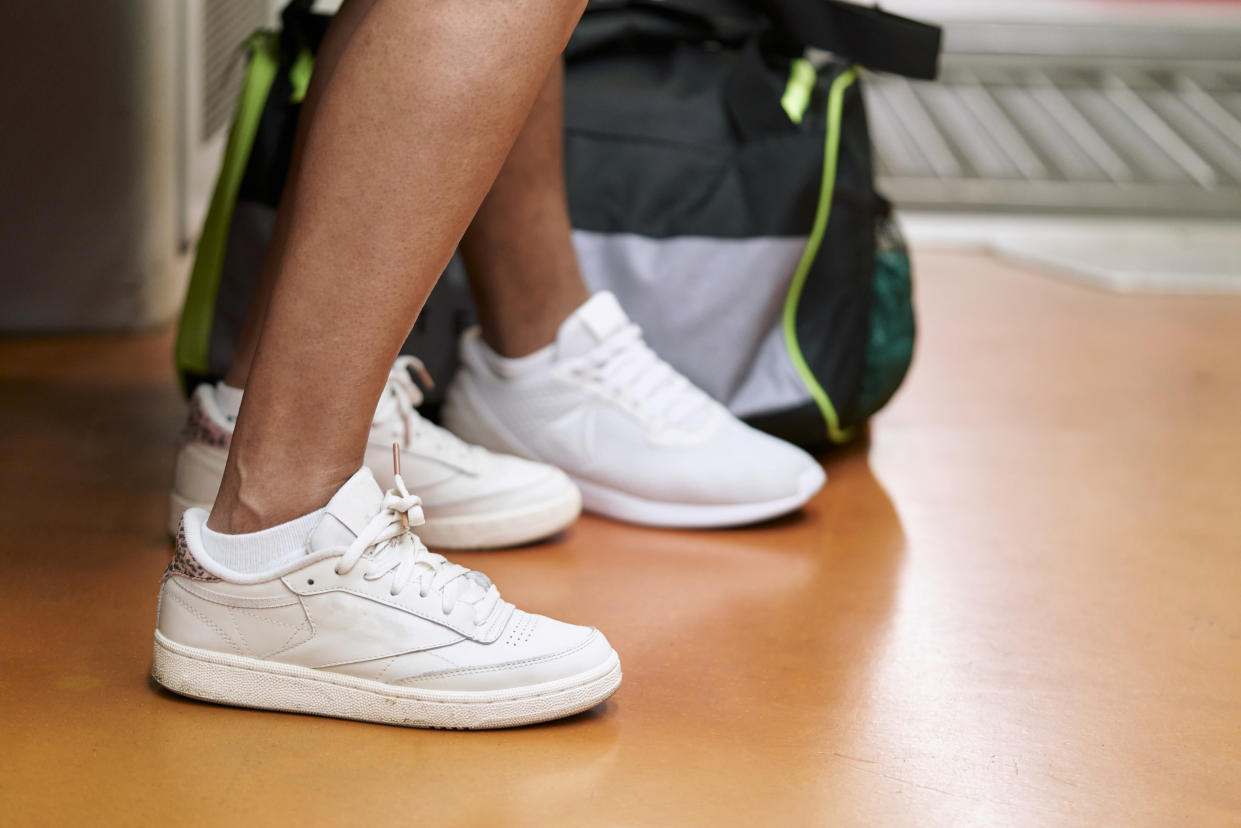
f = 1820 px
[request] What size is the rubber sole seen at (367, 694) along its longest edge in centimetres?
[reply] Around 26.5 cm, longest side.
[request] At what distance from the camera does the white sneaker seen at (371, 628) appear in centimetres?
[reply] I'd estimate 105.7 cm.
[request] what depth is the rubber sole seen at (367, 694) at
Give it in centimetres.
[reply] About 106.2 cm from the camera.
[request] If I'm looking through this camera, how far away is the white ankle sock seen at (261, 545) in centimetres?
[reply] It's about 105.0 cm away.
